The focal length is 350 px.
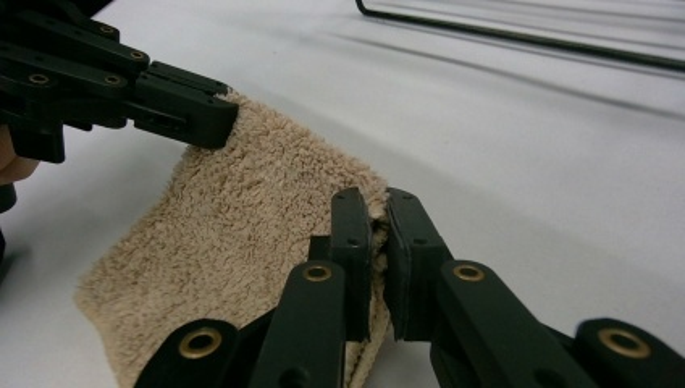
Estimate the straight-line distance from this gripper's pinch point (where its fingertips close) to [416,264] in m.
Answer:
0.038

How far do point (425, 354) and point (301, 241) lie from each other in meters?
0.060

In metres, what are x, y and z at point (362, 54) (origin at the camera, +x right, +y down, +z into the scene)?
(0.013, -0.089, 0.223)

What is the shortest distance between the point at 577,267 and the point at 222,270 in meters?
0.137

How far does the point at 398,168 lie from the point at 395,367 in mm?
88

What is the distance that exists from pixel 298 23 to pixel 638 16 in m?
0.207

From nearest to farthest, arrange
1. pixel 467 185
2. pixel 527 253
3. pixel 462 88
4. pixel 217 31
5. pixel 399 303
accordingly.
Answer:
pixel 399 303 → pixel 527 253 → pixel 467 185 → pixel 462 88 → pixel 217 31

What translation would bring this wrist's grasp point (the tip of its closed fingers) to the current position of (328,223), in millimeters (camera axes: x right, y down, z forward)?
(-14, 5, 19)

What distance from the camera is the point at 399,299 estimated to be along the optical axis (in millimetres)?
80

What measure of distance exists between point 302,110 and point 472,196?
4.45 inches

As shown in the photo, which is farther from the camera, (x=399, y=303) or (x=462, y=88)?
(x=462, y=88)

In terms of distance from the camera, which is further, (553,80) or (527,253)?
(553,80)

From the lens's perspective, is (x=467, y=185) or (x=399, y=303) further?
(x=467, y=185)

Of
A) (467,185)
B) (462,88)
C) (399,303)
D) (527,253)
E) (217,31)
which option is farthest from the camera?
(217,31)

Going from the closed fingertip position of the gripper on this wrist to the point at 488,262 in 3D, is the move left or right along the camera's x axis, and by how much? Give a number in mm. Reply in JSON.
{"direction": "right", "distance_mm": 47}

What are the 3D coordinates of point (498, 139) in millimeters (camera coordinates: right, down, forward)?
(71, -24, 159)

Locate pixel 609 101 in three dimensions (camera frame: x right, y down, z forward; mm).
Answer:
(117, -40, 152)

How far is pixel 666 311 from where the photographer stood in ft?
0.355

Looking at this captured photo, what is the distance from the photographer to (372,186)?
0.119m

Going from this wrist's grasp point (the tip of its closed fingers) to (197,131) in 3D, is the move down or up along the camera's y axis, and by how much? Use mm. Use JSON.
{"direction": "up", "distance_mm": 33}

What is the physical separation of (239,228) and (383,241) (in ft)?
0.268

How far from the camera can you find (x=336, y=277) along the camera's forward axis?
67 millimetres

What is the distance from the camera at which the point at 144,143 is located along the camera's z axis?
24.5 cm

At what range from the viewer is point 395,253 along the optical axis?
8.5cm

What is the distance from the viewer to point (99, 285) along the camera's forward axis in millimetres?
163

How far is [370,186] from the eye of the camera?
0.120m

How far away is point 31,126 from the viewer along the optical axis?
0.130 m
